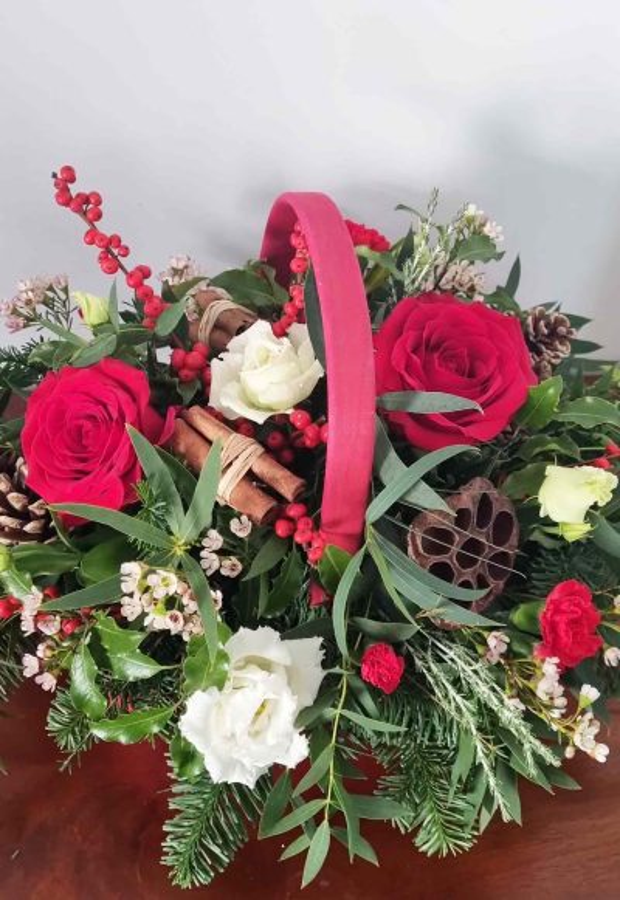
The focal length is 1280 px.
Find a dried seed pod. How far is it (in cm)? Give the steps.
Pixel: (468, 539)
Endpoints: (451, 583), (490, 482)
Span in pixels = sqrt((490 - 451)^2 + (583 - 482)^2) = 108 px
Real span ≈ 5.9 cm
Distance from the camera = focal length * real span / span in pixels = 1280 * 5.9 / 108 = 69.9 cm
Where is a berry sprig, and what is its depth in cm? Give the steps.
Pixel: (107, 243)
Endpoints: (58, 172), (158, 316)
Span in pixels = sqrt((158 - 58)^2 + (316 - 172)^2) = 175 px
Real span ≈ 10.1 cm
Distance from the camera = focal length * real span / span in pixels = 1280 * 10.1 / 175 = 73.9 cm
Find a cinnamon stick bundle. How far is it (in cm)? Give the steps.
Pixel: (245, 490)
Endpoints: (177, 420), (292, 501)
Span in pixels = sqrt((292 - 177)^2 + (501 - 420)^2) = 141 px
Real span ≈ 7.7 cm
Distance from the camera = focal length * real span / span in pixels = 1280 * 7.7 / 141 = 69.9 cm
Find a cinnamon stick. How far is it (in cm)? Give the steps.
Pixel: (261, 462)
Endpoints: (186, 409), (299, 494)
Span in pixels = sqrt((299 - 186)^2 + (494 - 409)^2) = 141 px
Real span ≈ 7.8 cm
Distance from the camera = focal length * real span / span in pixels = 1280 * 7.8 / 141 = 70.8 cm
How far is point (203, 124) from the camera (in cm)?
83.2
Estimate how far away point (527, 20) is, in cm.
79.6
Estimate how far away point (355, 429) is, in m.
0.649
